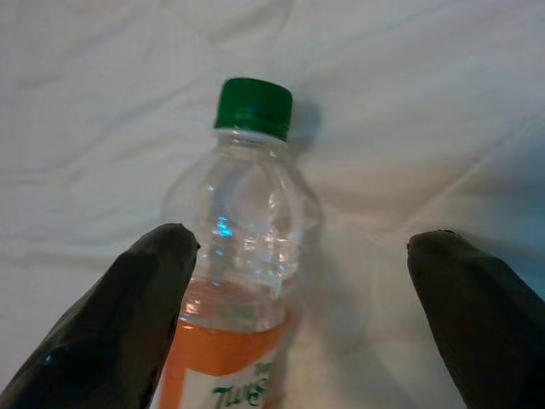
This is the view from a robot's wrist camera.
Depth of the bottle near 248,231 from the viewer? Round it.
roughly 5 in
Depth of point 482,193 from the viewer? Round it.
roughly 4 in
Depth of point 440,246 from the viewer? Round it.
roughly 3 in
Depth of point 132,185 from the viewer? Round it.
roughly 9 in
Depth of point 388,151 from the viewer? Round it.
roughly 5 in
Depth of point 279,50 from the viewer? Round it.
roughly 6 in
